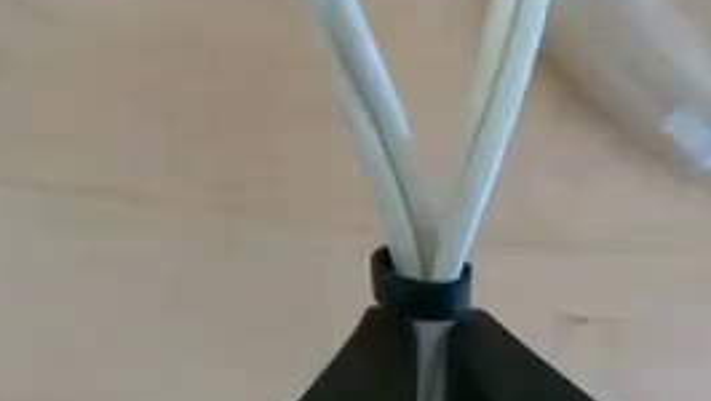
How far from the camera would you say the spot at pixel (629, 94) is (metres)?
0.192 m
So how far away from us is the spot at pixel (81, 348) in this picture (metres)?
0.186 m
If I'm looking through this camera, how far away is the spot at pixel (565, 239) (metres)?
0.198 m
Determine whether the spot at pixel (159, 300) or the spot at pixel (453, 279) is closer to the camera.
the spot at pixel (453, 279)
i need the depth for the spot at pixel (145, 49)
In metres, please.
0.177 m
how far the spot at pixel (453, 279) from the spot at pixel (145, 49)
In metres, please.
0.100 m
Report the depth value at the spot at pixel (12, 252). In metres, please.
0.180 m
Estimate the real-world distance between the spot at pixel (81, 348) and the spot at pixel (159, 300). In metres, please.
0.020 m
